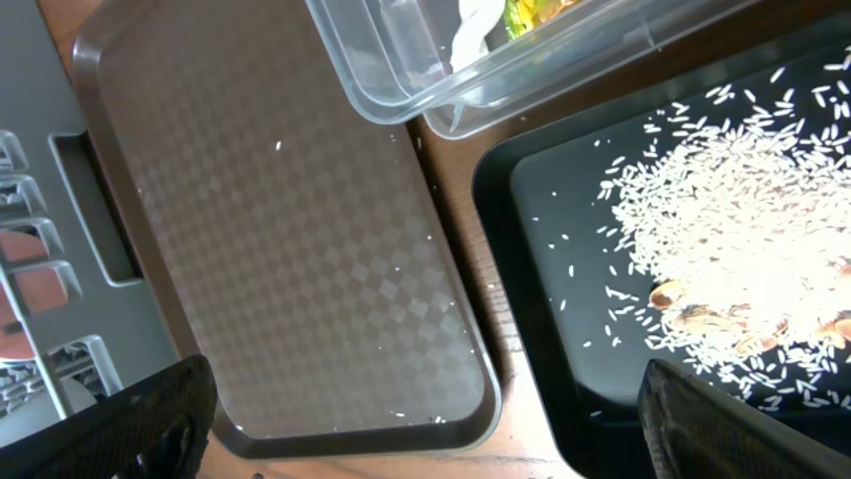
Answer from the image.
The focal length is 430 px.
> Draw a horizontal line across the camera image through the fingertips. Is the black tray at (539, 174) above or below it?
above
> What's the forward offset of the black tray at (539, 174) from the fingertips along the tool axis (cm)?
15.9
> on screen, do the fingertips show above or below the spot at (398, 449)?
above
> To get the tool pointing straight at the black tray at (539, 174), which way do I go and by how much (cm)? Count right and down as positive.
[+6.4, -0.4]
